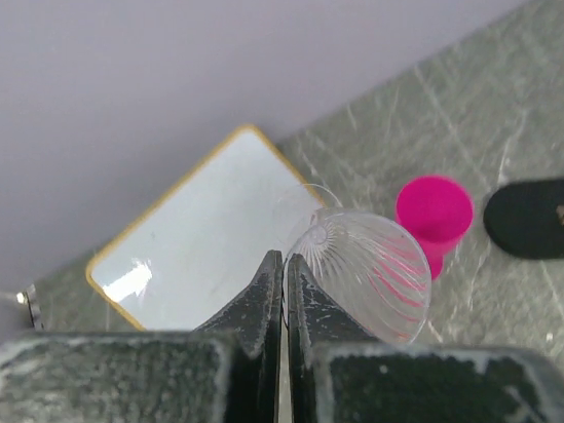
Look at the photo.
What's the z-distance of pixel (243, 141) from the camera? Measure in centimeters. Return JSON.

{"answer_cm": 56.7}

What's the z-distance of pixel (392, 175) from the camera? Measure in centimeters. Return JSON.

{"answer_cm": 64.8}

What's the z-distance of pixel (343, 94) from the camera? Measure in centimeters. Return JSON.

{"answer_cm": 71.1}

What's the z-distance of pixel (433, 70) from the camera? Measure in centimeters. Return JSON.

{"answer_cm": 72.9}

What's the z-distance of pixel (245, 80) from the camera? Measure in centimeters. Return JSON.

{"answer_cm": 58.0}

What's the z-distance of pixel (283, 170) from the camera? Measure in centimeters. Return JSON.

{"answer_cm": 57.9}

